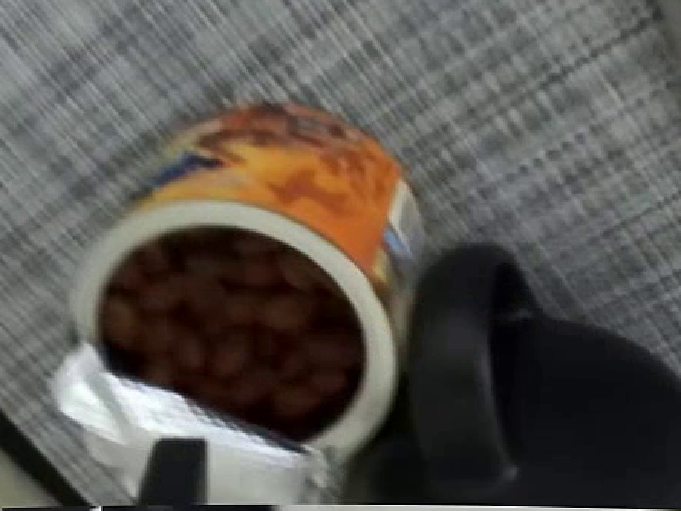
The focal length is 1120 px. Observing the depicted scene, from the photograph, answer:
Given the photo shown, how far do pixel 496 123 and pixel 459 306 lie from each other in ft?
0.236

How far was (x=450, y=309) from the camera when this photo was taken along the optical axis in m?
0.244

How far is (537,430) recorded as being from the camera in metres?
0.259

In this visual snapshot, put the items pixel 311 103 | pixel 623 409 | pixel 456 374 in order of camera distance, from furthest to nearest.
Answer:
pixel 311 103, pixel 623 409, pixel 456 374

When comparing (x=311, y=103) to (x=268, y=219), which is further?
(x=311, y=103)

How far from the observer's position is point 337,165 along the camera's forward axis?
0.915 feet

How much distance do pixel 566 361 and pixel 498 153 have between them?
6.1 centimetres

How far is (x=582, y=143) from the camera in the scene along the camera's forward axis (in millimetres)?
297

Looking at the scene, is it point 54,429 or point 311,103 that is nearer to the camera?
point 311,103

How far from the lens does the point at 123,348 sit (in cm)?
28.4

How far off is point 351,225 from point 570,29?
0.244ft

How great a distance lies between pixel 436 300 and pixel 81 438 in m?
0.179

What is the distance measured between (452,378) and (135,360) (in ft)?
0.298

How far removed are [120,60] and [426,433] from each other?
0.446 ft

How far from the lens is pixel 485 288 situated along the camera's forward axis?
25.1cm

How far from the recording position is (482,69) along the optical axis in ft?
0.958

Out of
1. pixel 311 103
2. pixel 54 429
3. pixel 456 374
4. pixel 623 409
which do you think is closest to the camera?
pixel 456 374

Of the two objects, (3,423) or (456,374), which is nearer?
(456,374)

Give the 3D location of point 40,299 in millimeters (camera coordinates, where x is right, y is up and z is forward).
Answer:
(-95, -14, 353)

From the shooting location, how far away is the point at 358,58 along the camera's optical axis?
29.6cm

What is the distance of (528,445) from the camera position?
25.6 cm

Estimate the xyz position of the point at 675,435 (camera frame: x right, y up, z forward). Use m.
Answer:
(0.081, -0.044, 0.274)

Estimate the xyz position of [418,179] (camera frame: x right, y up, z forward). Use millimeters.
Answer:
(21, 20, 310)
